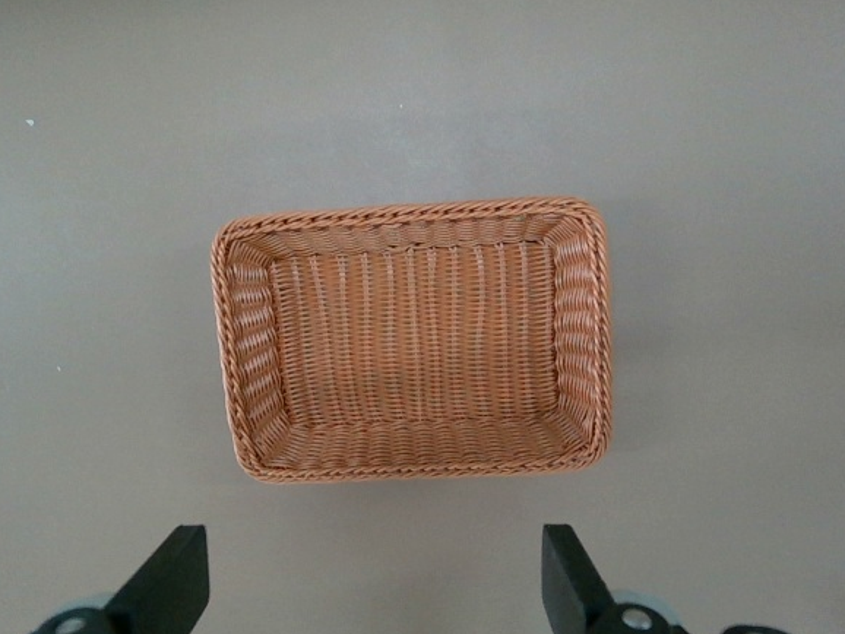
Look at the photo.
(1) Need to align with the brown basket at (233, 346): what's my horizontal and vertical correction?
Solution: 0.15 meters to the left, then 0.01 meters up.
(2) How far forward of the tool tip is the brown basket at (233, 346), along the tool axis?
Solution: Roughly 0.34 meters.
